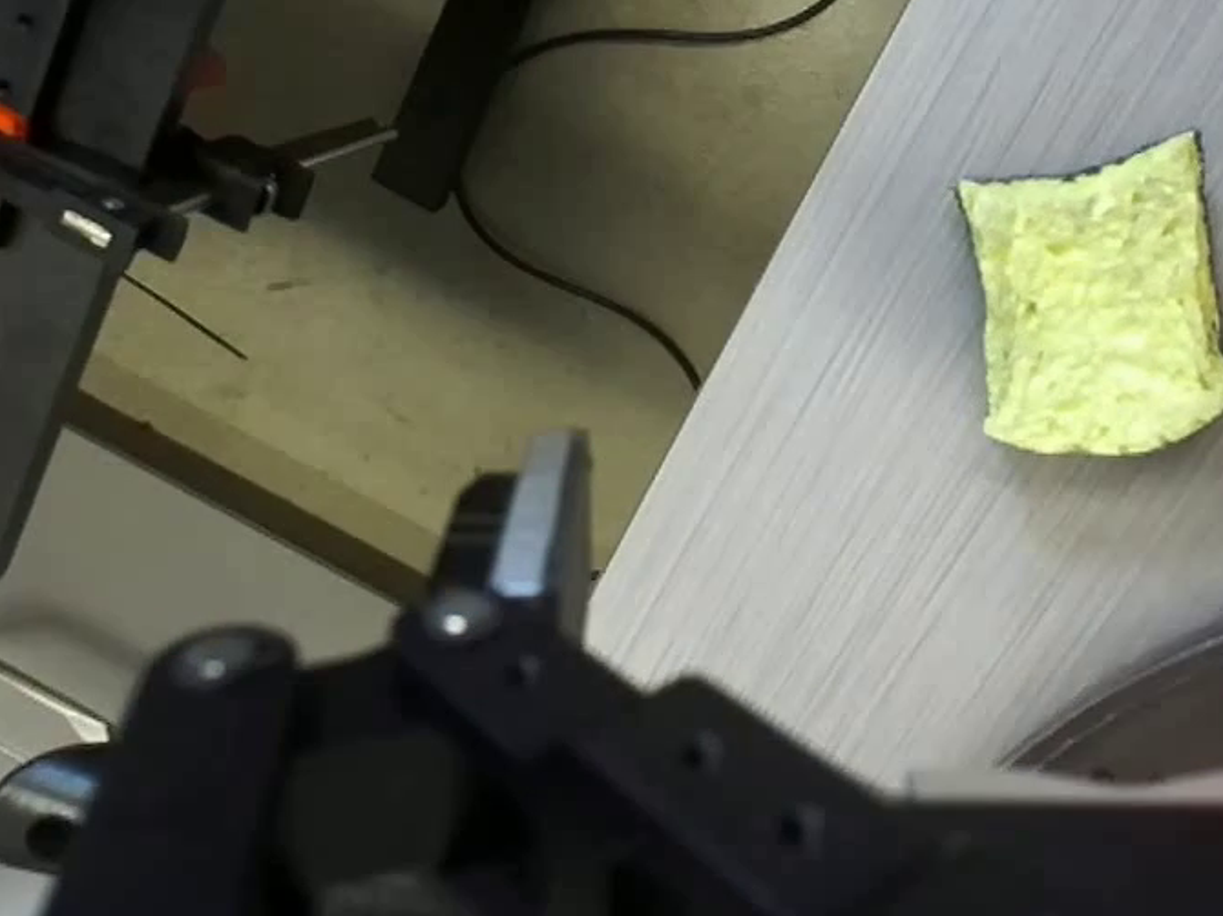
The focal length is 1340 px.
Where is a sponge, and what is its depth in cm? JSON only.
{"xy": [1101, 300], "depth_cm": 29.7}
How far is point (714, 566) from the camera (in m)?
0.35
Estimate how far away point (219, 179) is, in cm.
52.7
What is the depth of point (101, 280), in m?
0.53
